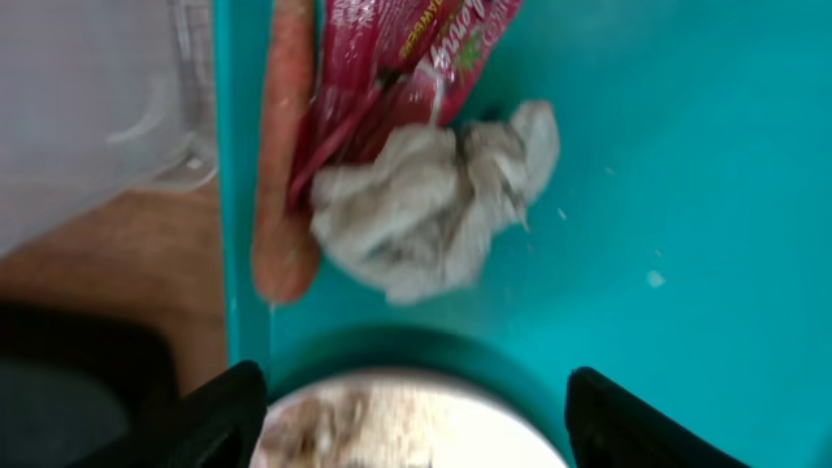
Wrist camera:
Input: lateral/vertical alignment correction for the teal tray @ column 685, row 82
Roughly is fine.
Output: right by 94 mm and up by 56 mm
Input: what's the forward distance to the teal tray @ column 685, row 82 from the fingertips along the tool axis
Roughly is fine.
Output: 84 mm
